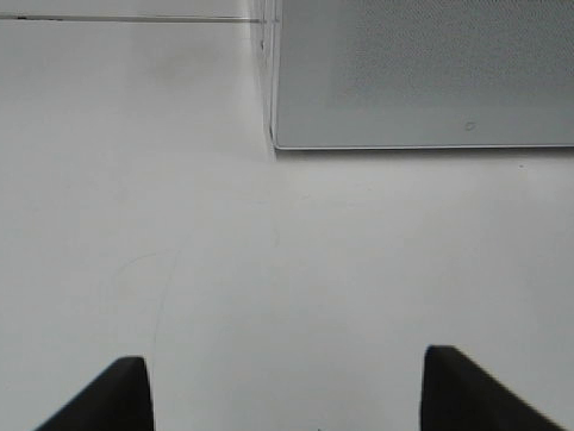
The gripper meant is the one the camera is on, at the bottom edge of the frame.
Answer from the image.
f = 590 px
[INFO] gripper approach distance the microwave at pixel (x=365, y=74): 38.2 cm
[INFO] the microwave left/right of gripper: Right
